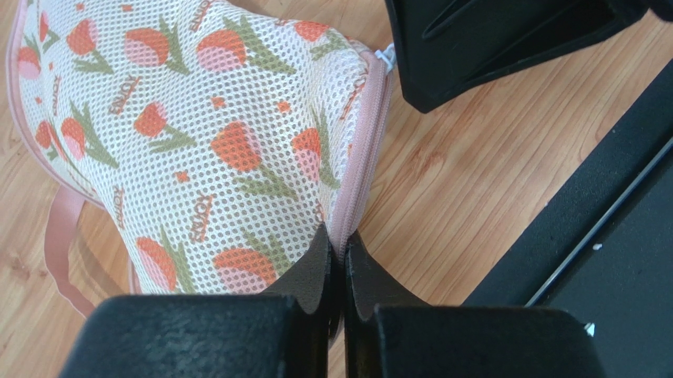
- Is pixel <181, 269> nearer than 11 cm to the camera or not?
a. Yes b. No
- b
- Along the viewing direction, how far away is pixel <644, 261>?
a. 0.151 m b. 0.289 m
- a
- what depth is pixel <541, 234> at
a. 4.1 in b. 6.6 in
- b
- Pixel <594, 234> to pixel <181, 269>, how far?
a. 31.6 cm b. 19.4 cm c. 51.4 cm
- b
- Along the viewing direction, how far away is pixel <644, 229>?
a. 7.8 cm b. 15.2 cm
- b
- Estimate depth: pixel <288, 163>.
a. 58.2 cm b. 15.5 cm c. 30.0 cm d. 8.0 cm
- b
